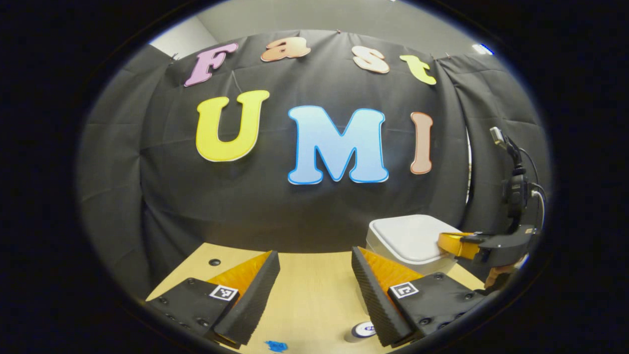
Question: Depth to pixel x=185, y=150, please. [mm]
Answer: Approx. 575mm.

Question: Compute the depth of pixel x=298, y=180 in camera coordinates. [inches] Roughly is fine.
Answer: Approx. 23in.

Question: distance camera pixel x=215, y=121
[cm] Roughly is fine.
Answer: Approx. 55cm.

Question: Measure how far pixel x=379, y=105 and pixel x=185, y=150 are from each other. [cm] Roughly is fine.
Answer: Approx. 89cm.

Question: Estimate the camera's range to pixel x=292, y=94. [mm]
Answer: Approx. 538mm.

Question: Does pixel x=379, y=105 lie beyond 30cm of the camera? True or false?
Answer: True.

